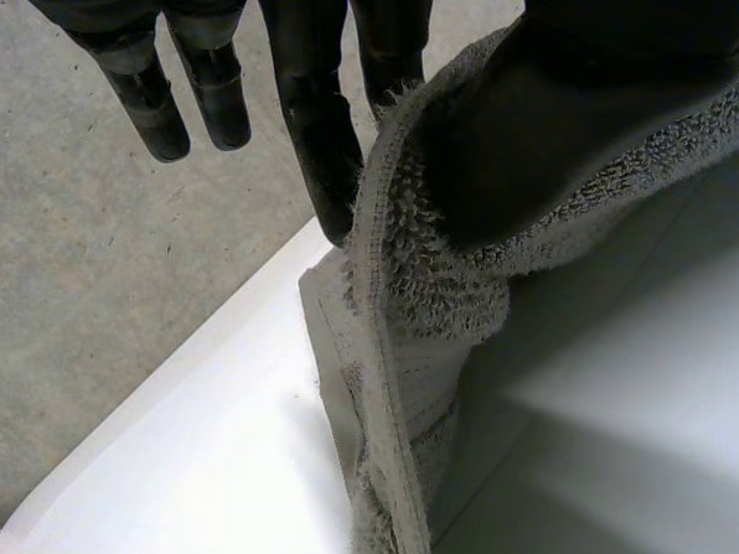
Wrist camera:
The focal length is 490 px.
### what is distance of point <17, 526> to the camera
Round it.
51cm

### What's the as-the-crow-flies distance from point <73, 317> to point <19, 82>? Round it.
27cm

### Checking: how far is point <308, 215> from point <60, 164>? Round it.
31cm

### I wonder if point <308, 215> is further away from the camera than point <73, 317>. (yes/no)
yes

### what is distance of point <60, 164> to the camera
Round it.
56cm

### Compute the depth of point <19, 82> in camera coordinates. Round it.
54cm

